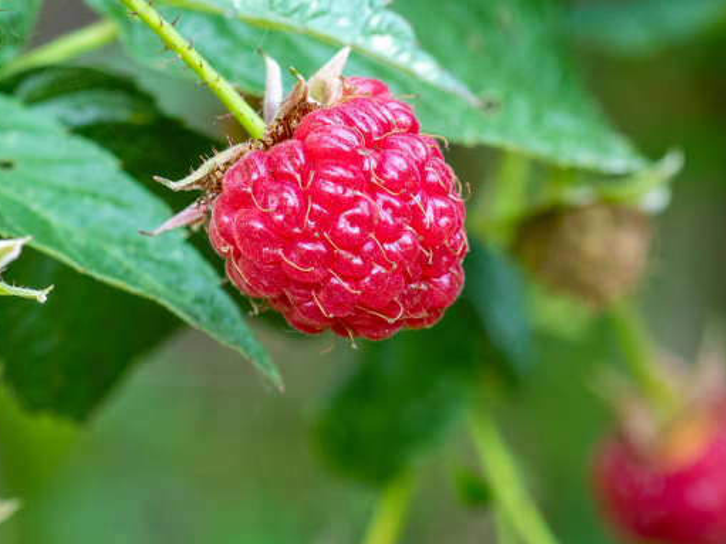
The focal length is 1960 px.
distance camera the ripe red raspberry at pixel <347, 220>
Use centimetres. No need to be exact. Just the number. 13
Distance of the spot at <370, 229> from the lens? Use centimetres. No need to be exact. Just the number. 13
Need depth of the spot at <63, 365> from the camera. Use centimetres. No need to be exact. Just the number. 17
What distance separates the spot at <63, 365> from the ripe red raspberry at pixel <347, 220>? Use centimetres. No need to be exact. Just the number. 5
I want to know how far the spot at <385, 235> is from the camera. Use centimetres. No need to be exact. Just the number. 13
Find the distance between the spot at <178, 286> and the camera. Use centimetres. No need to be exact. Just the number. 14
